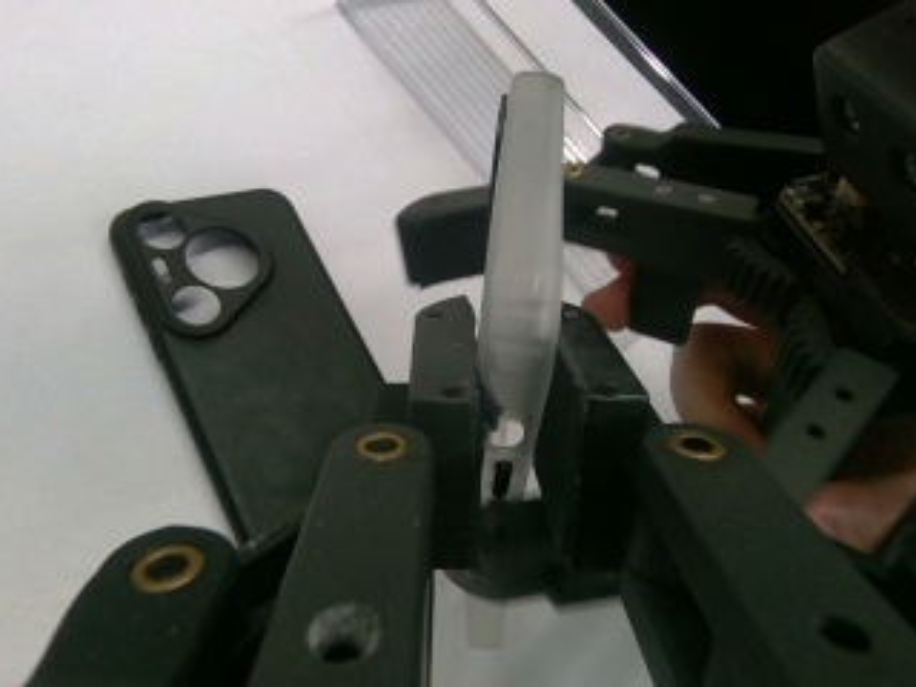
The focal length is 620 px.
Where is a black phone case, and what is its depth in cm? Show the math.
Pixel: (273, 373)
Opposite edges: (172, 382), (345, 307)
Span in the image = √((345 - 172)² + (382 - 307)²) = 189 px
Physical span ≈ 7.5 cm
Distance = focal length × physical span / span in the image = 620 × 7.5 / 189 = 24.6 cm
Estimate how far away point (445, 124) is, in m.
0.36
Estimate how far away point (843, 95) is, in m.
0.12
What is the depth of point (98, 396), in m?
0.22
